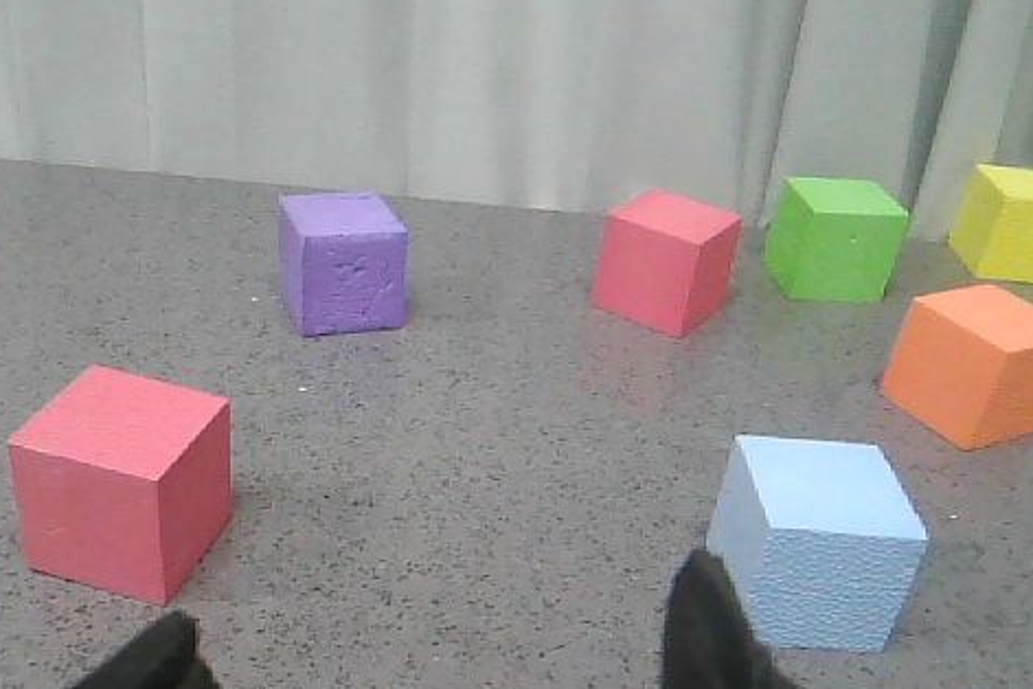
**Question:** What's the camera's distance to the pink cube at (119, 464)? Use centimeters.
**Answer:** Close to 38.7 cm.

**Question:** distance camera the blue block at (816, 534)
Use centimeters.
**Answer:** It's about 39.5 cm away.

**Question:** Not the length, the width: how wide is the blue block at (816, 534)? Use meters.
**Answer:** My estimate is 0.088 m.

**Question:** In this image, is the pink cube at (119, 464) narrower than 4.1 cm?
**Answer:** No.

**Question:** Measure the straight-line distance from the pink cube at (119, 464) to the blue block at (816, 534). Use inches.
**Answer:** I'd say 10.0 in.

